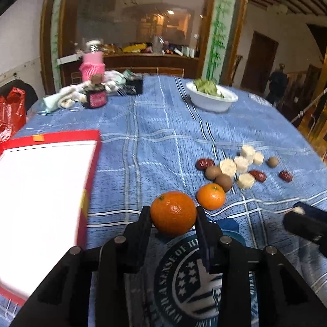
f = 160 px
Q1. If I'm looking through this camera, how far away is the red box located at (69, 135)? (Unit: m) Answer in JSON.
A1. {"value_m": 0.233}

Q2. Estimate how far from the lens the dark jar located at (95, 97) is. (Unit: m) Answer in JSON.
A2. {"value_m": 0.342}

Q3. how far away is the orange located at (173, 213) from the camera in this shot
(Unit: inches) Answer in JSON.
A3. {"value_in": 3.9}

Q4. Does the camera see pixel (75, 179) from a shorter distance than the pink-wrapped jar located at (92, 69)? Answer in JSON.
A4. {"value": true}

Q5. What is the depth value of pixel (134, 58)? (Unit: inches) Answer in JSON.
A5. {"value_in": 37.9}

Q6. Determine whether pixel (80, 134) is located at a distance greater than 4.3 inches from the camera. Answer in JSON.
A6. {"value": true}

